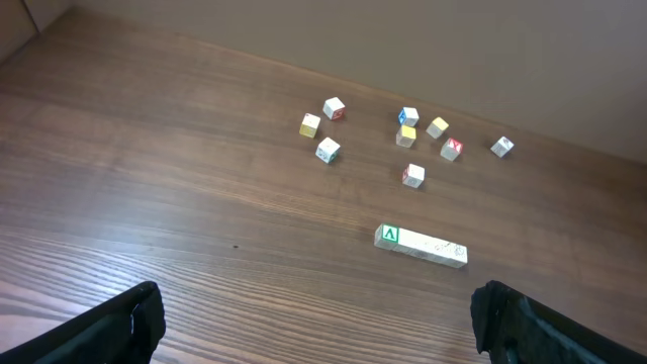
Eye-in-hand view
### Let me know the depth of the point at (575, 61).
A. 667mm
B. 955mm
A. 667mm

### How far do you reckon the point at (601, 60) is from the point at (314, 60)?
A. 1135mm
B. 590mm
B. 590mm

### Tell me the distance from the camera to the point at (246, 91).
A. 1151mm
B. 675mm
B. 675mm

